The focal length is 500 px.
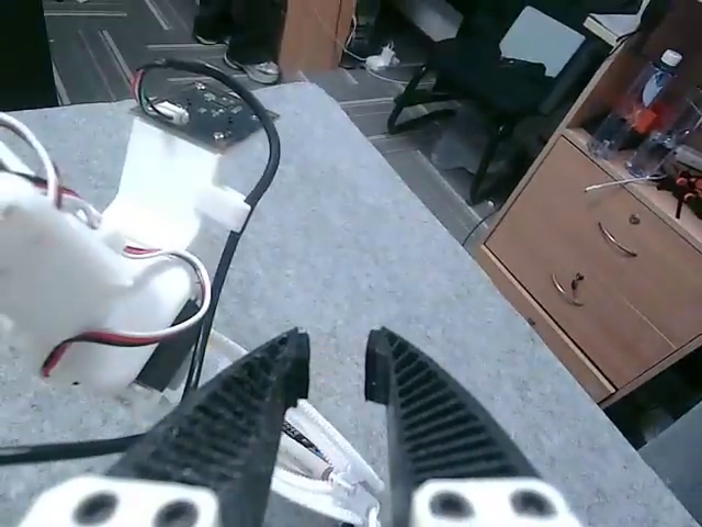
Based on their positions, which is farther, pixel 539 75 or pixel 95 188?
pixel 539 75

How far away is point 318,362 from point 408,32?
2.13m

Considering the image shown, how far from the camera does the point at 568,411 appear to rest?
480mm

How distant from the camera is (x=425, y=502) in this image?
7.4 centimetres

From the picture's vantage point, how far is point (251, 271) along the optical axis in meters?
0.48

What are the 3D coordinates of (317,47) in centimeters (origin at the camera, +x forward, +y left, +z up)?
(189.4, 10.6, 80.1)

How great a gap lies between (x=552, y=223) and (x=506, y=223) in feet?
0.39

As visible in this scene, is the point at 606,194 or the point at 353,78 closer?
the point at 606,194

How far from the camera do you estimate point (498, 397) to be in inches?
18.40

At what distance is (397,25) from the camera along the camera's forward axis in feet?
7.33

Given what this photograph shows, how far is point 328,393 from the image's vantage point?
16.64 inches

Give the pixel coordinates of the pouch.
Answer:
(318,455)

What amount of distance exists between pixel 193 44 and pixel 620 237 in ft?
5.03

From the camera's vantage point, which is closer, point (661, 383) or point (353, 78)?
point (661, 383)

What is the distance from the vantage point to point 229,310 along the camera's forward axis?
446 mm

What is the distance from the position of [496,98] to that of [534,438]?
113.6 cm

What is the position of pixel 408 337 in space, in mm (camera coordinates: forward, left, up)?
(482, -61, -76)

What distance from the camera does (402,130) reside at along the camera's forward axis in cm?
179.5
